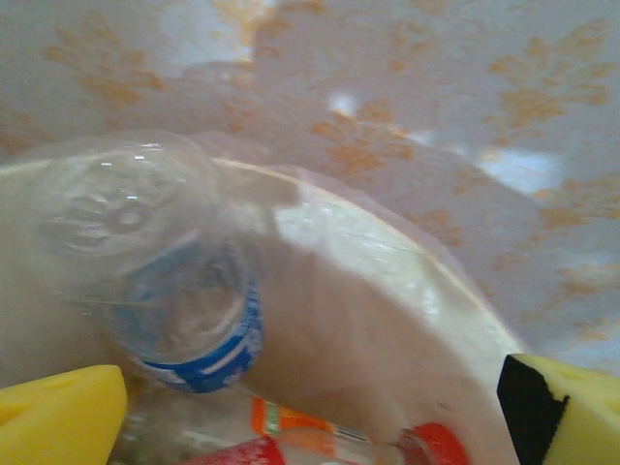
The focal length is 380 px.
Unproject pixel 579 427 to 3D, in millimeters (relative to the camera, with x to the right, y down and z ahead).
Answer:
(48, 34, 66)

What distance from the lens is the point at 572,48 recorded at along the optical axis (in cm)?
16.6

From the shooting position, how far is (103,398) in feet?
0.28

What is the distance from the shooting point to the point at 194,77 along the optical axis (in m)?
0.20

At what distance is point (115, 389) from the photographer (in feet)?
0.30

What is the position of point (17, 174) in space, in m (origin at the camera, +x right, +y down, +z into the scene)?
(-0.101, -0.021, 0.133)

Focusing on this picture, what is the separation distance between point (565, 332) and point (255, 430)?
32.1cm

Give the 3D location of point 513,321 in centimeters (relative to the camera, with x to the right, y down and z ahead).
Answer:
(19.4, 8.1, 35.1)

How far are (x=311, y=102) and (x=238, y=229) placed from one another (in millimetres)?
78

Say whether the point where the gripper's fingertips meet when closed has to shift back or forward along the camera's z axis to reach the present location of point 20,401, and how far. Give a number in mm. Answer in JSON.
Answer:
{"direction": "back", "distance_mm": 21}

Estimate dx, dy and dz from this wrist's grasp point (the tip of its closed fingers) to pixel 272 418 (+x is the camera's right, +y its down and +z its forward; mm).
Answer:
(-18, 61, 102)

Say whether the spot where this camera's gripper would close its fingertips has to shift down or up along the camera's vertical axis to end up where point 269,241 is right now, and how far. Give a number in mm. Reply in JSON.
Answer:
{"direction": "up", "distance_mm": 31}

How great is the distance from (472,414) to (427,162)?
0.13 m

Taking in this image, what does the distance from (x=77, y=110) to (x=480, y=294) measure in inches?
12.78

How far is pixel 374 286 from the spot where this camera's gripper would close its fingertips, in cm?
9.2

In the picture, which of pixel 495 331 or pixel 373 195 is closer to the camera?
pixel 495 331

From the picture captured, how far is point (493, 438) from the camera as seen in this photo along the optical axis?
153 millimetres

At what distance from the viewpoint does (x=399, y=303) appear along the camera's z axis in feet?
0.57

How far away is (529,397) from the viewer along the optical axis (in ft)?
0.26

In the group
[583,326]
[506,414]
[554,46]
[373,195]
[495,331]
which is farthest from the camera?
[583,326]

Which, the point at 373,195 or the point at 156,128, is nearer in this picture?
the point at 156,128

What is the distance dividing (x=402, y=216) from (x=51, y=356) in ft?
0.73

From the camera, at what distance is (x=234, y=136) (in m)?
0.22

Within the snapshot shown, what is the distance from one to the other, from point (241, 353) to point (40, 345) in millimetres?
105

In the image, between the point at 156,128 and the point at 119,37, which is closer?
the point at 119,37

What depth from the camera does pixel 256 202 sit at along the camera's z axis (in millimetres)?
172

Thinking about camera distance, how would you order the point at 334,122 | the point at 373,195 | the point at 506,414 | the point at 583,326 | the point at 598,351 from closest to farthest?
the point at 506,414, the point at 334,122, the point at 373,195, the point at 583,326, the point at 598,351
